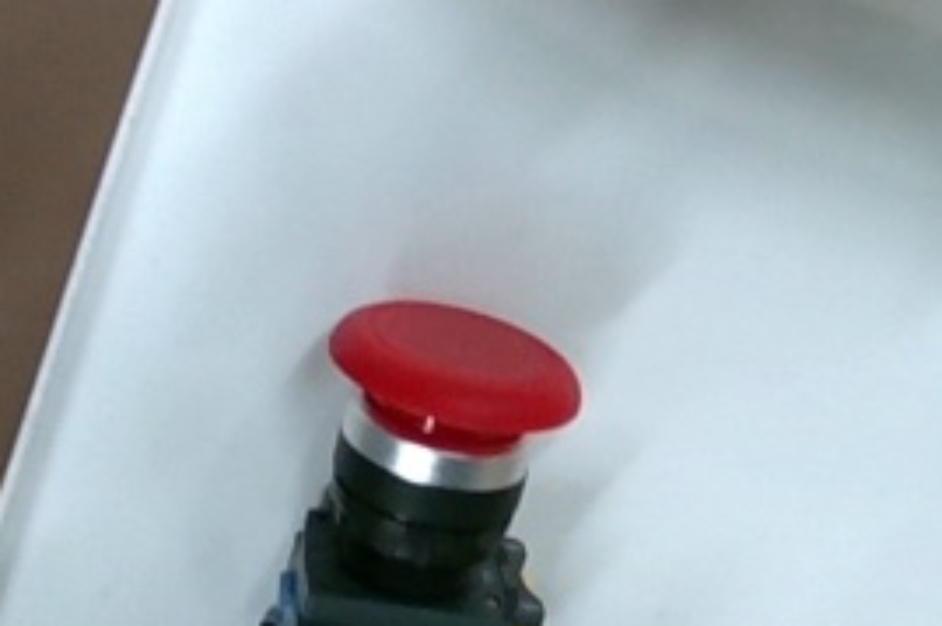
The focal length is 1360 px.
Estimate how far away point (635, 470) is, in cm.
24.0
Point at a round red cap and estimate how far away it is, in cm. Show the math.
Location: (460, 379)
Edges: (330, 338), (573, 418)
Size in pixels = √((573 - 330)² + (418 - 338)²) = 256 px
Physical size ≈ 3.9 cm
Distance from the camera = focal length × physical size / size in pixels = 1360 × 3.9 / 256 = 20.7 cm
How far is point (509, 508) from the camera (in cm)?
21.1
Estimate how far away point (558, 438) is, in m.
0.24
